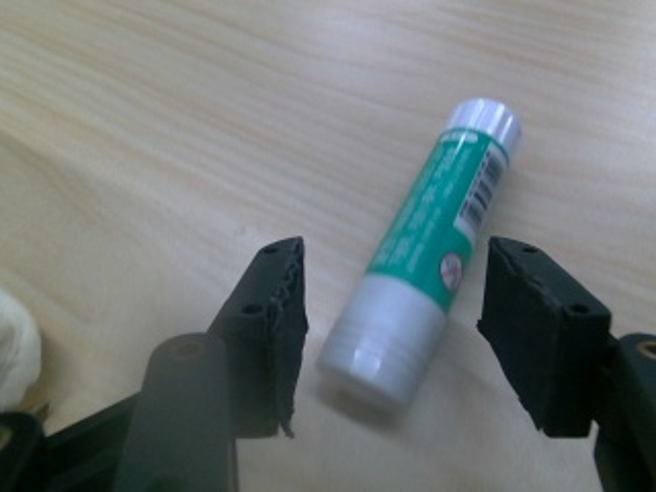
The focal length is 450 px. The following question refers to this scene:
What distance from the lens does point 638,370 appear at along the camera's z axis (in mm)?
60

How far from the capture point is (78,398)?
0.131 m

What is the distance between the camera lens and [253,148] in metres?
0.173

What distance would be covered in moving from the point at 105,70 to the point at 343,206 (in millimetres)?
132

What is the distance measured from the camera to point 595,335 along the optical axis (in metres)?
0.067

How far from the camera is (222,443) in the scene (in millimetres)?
52

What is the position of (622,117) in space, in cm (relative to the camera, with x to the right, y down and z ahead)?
(11.4, -5.0, 16.4)

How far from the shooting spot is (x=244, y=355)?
0.073 metres

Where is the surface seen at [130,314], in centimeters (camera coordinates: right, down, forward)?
(-6.1, 2.1, 14.3)

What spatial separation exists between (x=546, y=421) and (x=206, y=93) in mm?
175

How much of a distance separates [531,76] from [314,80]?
0.297ft

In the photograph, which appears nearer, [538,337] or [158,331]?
[538,337]

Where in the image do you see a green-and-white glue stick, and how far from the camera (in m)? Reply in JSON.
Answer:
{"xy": [427, 255], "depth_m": 0.118}

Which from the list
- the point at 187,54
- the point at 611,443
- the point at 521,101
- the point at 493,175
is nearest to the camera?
the point at 611,443

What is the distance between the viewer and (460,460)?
0.369 feet

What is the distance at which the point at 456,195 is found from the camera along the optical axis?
0.126 meters

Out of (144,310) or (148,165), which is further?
(148,165)

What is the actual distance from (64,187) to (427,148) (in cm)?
13.6
